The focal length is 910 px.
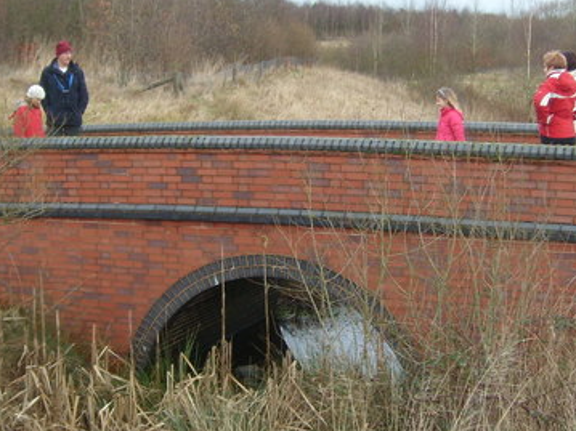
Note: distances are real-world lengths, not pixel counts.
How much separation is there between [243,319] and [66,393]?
491cm

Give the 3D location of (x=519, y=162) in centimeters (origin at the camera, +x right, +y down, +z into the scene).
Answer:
(157, -36, 620)

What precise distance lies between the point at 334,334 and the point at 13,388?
213 cm

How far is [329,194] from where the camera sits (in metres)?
6.82

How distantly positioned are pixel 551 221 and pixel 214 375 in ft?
8.25

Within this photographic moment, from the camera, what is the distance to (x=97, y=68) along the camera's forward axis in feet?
63.3

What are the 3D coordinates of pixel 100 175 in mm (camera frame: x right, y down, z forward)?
(-1577, -336, 7685)

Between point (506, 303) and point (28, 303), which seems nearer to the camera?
point (506, 303)

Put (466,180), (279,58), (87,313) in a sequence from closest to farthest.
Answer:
(466,180)
(87,313)
(279,58)

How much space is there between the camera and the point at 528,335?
212 inches

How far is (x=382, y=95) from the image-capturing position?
20031 millimetres

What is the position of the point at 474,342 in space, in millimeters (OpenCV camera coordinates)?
(1074, 732, 5261)

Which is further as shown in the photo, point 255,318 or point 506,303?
point 255,318

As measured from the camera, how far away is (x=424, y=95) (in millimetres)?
20060

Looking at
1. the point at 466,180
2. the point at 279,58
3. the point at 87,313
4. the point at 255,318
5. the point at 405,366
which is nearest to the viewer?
the point at 405,366

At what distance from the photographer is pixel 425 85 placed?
2022 cm

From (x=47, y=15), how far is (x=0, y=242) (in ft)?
55.9

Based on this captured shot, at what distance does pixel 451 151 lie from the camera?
6.32 metres

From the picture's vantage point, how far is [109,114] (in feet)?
50.6

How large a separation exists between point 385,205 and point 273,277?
1720 mm

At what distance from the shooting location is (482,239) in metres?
5.84

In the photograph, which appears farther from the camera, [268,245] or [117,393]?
[268,245]

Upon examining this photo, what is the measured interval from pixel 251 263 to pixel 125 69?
13092 mm
